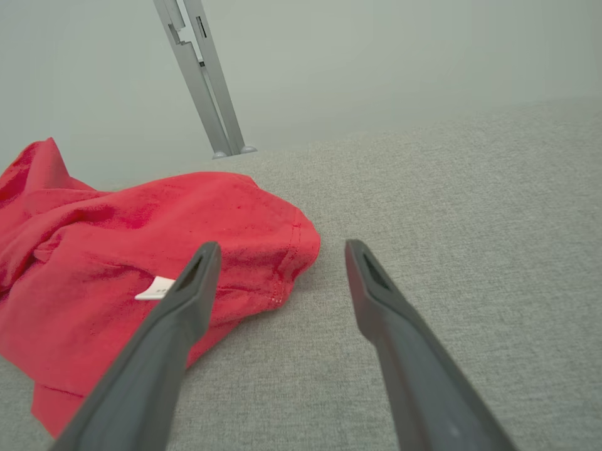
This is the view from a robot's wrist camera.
Need to know the nearer one: pixel (250, 286) or pixel (199, 102).
Between pixel (250, 286) and pixel (199, 102), the one more in the foreground is pixel (250, 286).
Depth of pixel (559, 93) from the viewer? Measure in m.
The camera is separated from pixel (559, 93) by 0.646 m.
How much extra distance from the camera does pixel (443, 91) have compared with pixel (457, 285)? Measure in m.
Relative to the camera, pixel (443, 91) is deeper than pixel (457, 285) by 0.439 m.
